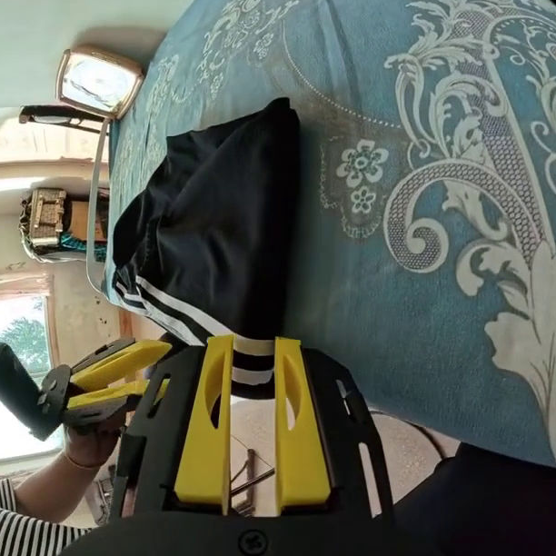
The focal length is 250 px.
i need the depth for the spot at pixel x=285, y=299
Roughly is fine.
Approximately 11 inches.
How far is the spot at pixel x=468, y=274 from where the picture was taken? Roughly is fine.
That's 6 inches.
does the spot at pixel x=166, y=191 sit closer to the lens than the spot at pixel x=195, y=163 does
No.
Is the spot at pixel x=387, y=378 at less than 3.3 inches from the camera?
No.
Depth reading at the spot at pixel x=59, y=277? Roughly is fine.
Somewhere near 120 inches.
